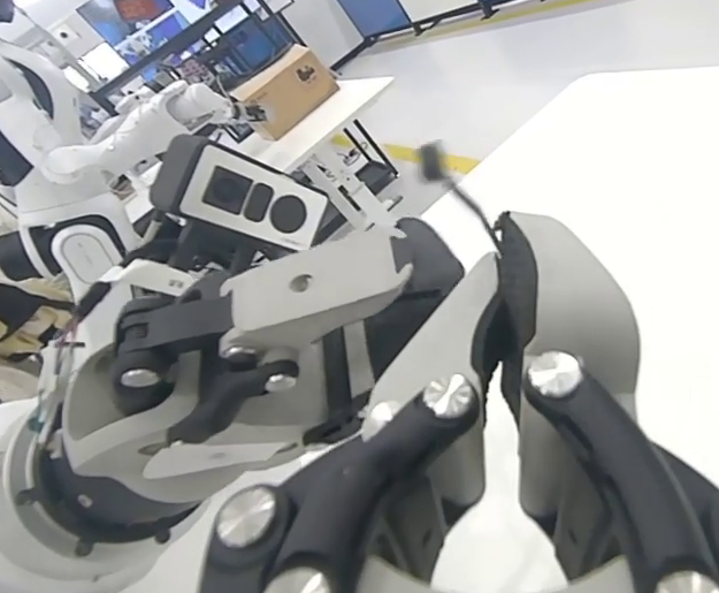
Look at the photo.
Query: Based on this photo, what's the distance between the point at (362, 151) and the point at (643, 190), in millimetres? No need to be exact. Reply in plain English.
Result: The vector from the point at (362, 151) to the point at (643, 190) has a length of 2508mm.
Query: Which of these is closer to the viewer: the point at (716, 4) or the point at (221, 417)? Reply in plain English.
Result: For the point at (716, 4) versus the point at (221, 417), closer to the camera is the point at (221, 417).
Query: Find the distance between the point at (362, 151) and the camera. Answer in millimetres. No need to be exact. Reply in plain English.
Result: From the viewpoint of this photo, the point at (362, 151) is 2821mm away.
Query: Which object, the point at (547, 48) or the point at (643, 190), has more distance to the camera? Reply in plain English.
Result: Of the pair the point at (547, 48) and the point at (643, 190), the one farther out is the point at (547, 48).
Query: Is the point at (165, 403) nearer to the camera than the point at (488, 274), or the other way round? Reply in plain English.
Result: The point at (488, 274) and the point at (165, 403) differ in depth, and the closer of them is the point at (488, 274).
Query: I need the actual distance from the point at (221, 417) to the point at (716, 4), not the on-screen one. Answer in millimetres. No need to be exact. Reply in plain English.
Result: The distance from the point at (221, 417) to the point at (716, 4) is 2547mm.
